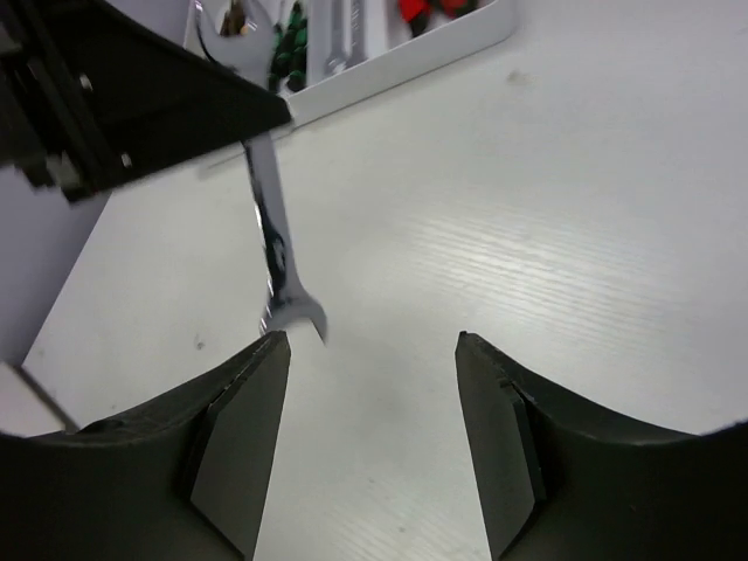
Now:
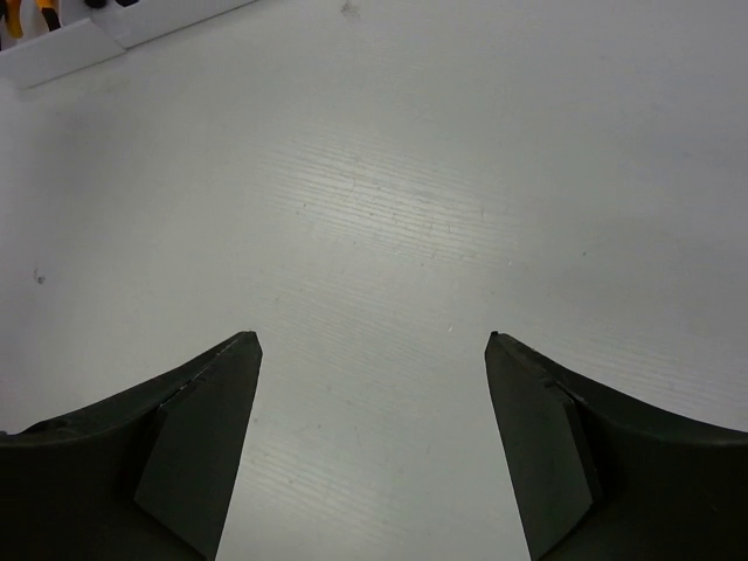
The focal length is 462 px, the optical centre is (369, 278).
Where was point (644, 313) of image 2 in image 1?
out of view
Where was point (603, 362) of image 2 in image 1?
out of view
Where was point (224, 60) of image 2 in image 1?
[384, 135]
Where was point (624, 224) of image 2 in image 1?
out of view
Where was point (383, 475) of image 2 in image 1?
out of view
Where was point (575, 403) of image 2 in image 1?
on the gripper
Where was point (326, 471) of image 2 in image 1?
out of view
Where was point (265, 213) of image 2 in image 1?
[421, 291]
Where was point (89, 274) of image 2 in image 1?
[243, 342]
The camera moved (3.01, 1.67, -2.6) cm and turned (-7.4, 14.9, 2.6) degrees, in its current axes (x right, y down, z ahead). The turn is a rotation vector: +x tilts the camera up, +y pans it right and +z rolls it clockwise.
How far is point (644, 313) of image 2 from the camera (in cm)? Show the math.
Same point in image 1: out of view, so can't triangulate
Depth by eye: about 27.6 cm
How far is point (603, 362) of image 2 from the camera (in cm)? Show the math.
Same point in image 1: out of view, so can't triangulate
Depth by eye: about 27.6 cm
